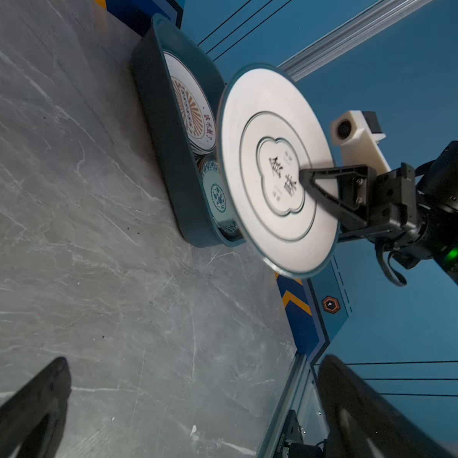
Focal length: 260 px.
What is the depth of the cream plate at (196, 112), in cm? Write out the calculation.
Physical span ≈ 17.0 cm
Edges: (180, 61), (208, 152)
Span in pixels = √((208 - 180)² + (152 - 61)²) = 95 px
Depth = focal length · physical span / span in pixels = 260 · 17.0 / 95 = 46.5 cm
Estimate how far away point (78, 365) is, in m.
0.228
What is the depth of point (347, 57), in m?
0.651
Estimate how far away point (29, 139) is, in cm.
24.8
